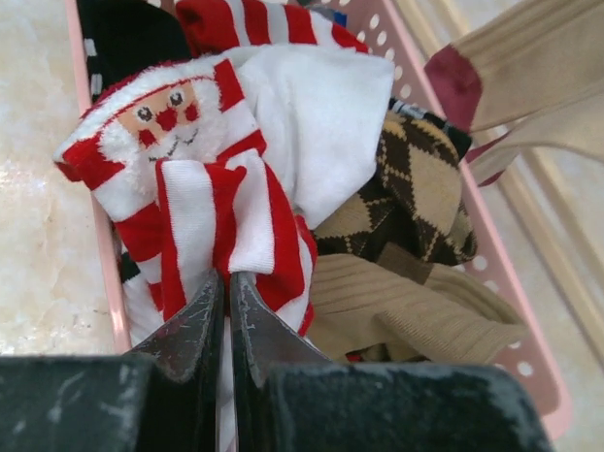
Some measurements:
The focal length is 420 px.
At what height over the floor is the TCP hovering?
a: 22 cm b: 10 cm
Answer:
b
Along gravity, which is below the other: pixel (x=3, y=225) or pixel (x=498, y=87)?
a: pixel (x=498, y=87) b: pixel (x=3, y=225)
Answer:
b
